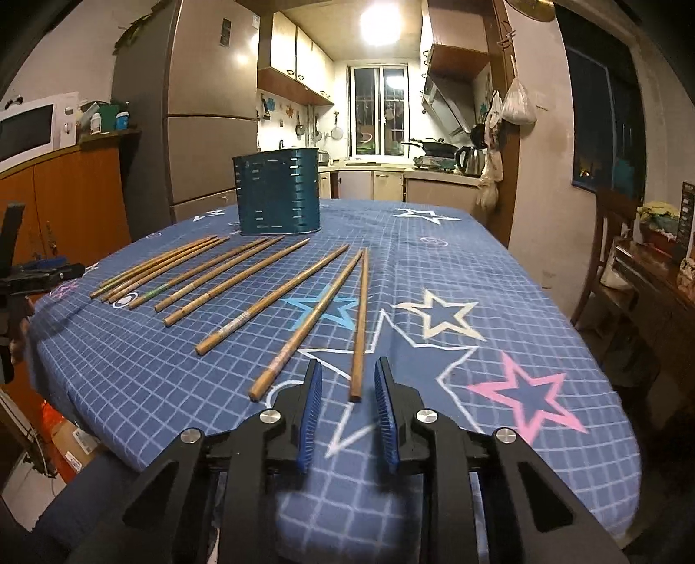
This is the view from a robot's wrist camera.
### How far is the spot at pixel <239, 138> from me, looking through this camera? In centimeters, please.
That's 101.5 centimeters.

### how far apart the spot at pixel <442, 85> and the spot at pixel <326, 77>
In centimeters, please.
~158.6 centimeters

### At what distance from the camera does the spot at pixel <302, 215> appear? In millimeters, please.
409 millimeters from the camera.

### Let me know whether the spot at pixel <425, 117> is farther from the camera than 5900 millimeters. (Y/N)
N

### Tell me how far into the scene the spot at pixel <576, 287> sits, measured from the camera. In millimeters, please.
It's about 1183 millimeters away.

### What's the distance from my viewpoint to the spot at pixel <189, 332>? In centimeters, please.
Looks like 18.3 centimeters.

